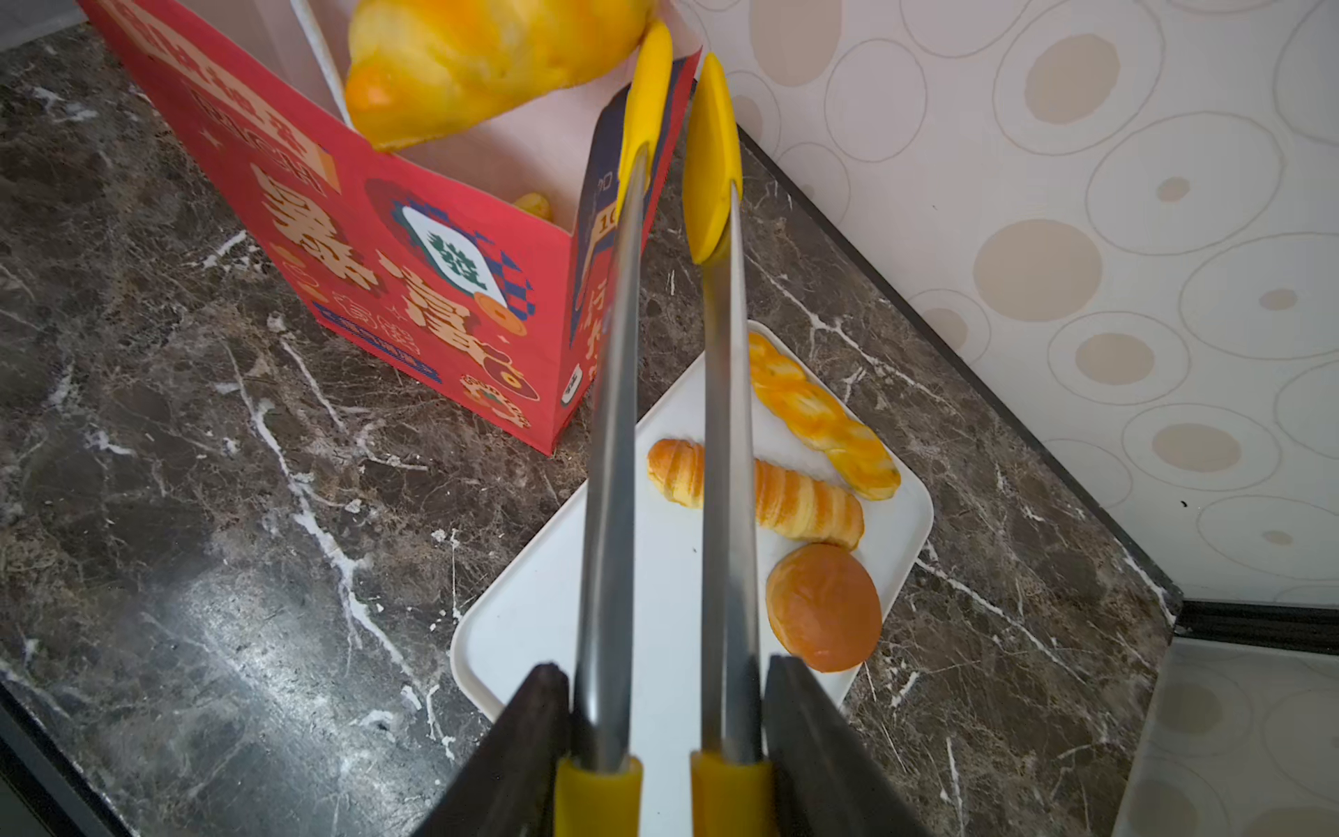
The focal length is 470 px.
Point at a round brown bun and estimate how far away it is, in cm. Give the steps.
Pixel: (825, 614)
Edges: (775, 633), (873, 584)
Size in the image = √((873 - 775)² + (633 - 584)²) = 110 px
Physical size ≈ 9.1 cm
Distance from the camera = focal length · physical size / size in the image = 470 · 9.1 / 110 = 38.9 cm
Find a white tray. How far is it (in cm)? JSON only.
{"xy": [518, 629], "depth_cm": 34.9}
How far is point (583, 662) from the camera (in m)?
0.077
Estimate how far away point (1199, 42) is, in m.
0.308
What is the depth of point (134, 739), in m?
0.284
